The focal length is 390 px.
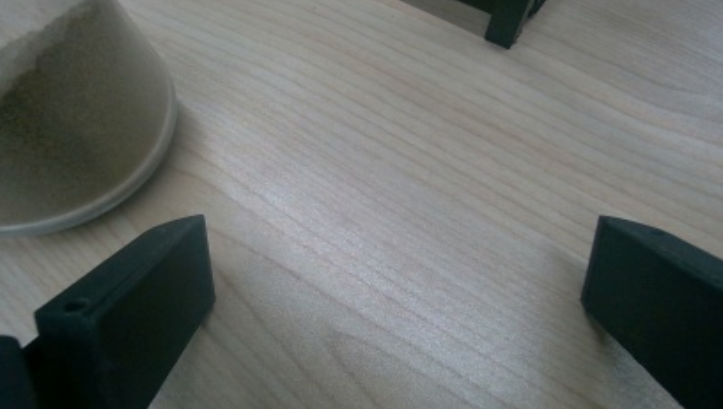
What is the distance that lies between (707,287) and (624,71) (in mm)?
161

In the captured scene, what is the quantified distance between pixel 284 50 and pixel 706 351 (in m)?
0.196

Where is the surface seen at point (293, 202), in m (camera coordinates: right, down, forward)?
(-0.028, -0.001, 0.159)

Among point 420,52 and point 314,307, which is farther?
point 420,52

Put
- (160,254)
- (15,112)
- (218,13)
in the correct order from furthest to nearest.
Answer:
1. (218,13)
2. (15,112)
3. (160,254)

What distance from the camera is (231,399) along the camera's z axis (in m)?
0.126

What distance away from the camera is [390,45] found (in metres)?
0.199

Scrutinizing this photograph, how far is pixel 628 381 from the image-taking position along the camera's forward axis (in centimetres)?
12.7

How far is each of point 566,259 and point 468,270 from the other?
38 mm

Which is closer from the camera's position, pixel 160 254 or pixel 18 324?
pixel 160 254

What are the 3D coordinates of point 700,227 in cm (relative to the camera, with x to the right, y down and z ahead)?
(13.4, 0.9, 15.1)

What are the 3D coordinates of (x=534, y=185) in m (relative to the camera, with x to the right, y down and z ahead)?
(0.072, -0.008, 0.161)

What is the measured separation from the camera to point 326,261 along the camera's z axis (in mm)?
148

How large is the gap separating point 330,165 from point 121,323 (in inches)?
4.38

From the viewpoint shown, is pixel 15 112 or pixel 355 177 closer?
pixel 15 112

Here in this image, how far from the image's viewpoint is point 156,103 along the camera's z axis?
15.3cm

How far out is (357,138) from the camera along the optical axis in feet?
0.567

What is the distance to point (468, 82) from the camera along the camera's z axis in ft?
0.613

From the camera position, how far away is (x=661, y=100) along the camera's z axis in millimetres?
181

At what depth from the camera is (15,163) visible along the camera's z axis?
0.390ft

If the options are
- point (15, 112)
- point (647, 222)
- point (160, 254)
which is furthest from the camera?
point (647, 222)

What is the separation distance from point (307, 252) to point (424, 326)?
0.169 feet

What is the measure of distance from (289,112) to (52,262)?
113 mm
